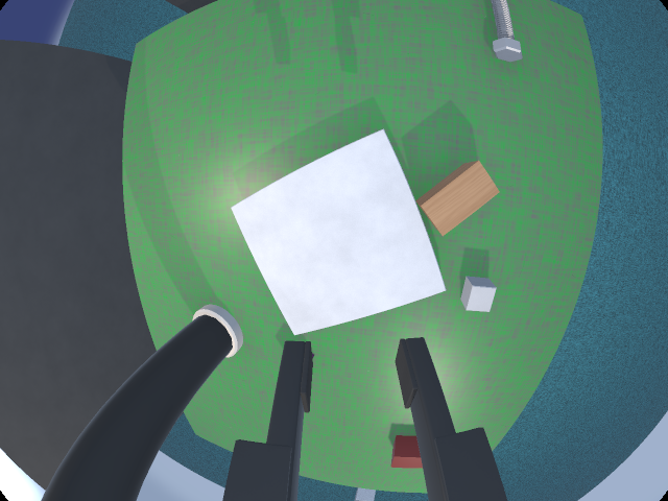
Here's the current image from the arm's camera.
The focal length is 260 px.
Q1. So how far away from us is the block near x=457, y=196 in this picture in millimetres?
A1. It's 197mm away.

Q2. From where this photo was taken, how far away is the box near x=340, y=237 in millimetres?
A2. The depth is 250mm.

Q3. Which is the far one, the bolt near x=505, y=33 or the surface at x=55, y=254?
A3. The surface at x=55, y=254, I'd say.

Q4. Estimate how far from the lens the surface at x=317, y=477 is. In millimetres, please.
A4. 464mm, roughly.

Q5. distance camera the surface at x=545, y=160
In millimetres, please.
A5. The surface at x=545, y=160 sits about 204mm away.

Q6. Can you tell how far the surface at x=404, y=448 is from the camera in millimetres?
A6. Close to 327mm.

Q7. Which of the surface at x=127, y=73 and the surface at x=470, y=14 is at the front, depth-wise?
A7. Going with the surface at x=470, y=14.

